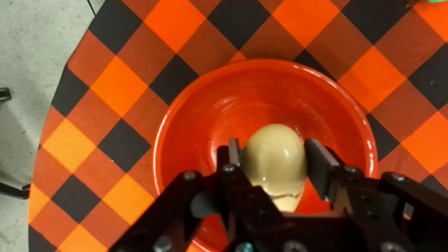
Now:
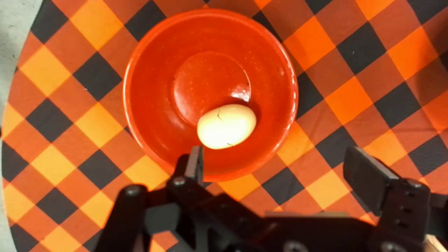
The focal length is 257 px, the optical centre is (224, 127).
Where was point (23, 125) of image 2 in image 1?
[49, 206]
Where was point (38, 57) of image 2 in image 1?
[60, 132]
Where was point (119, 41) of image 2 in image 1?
[145, 104]
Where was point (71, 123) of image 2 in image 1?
[99, 199]
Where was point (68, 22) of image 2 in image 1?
[89, 91]
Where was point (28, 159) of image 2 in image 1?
[55, 243]
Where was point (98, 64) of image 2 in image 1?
[123, 132]
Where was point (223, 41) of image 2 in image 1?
[264, 91]
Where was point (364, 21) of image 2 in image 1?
[441, 44]
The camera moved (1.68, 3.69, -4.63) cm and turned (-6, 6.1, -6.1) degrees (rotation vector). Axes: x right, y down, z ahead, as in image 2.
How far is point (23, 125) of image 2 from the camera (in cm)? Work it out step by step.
Match in image 1: (49, 206)
Lens distortion: small
Corrected for the turn = (49, 206) rotated by (6, -6.1, 6.1) degrees = (4, 161)
Shift in y = 161 - 125 = 36 px
Pixels from centre = 161 - 127 = 34 px
Depth = (focal length × move down - pixels from centre × move ahead) / shift = (257 × 3.69 - 34 × (-4.63)) / 36 = (948.33 - (-157.42)) / 36 = 1105.75 / 36 = 30.7 cm
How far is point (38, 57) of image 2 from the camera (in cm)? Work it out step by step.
Match in image 1: (60, 132)
Lens distortion: small
Corrected for the turn = (60, 132) rotated by (6, -6.1, 6.1) degrees = (19, 84)
Shift in y = 84 - 57 = 27 px
Pixels from centre = 84 - 127 = -43 px
Depth = (focal length × move down - pixels from centre × move ahead) / shift = (257 × 3.69 - (-43) × (-4.63)) / 27 = (948.33 - 199.09) / 27 = 749.24 / 27 = 27.7 cm
